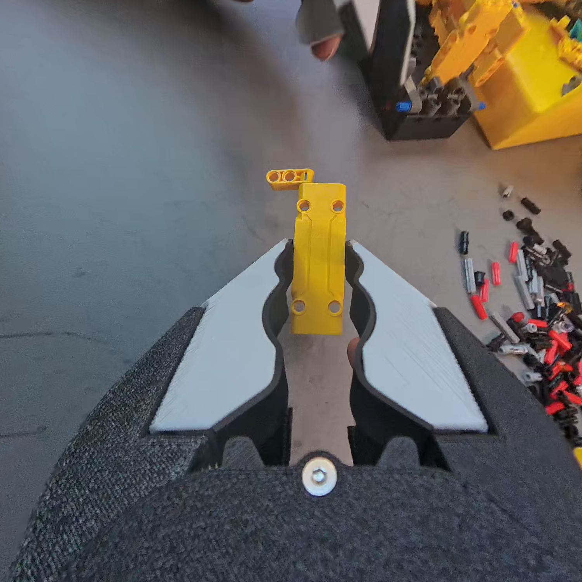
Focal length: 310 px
**Question:** Range to the spot at pixel (560,213)?
(A) 23.1 cm
(B) 11.9 cm
**Answer:** (A) 23.1 cm

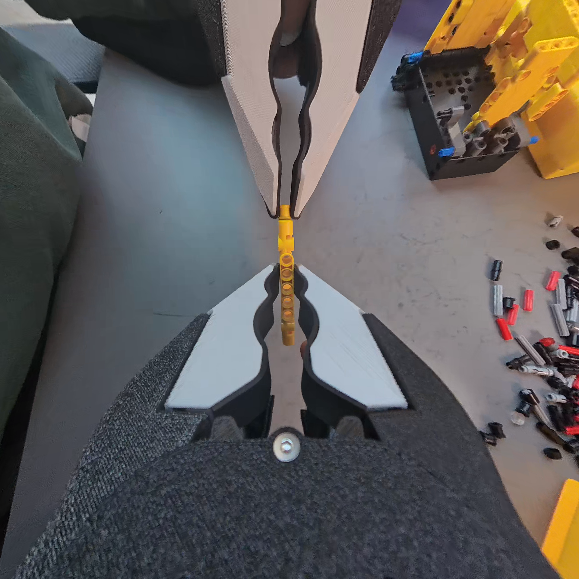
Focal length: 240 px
**Question:** Range to the spot at pixel (422,578)?
(A) 16.5 cm
(B) 7.8 cm
(C) 3.7 cm
(D) 1.7 cm
**Answer:** (C) 3.7 cm

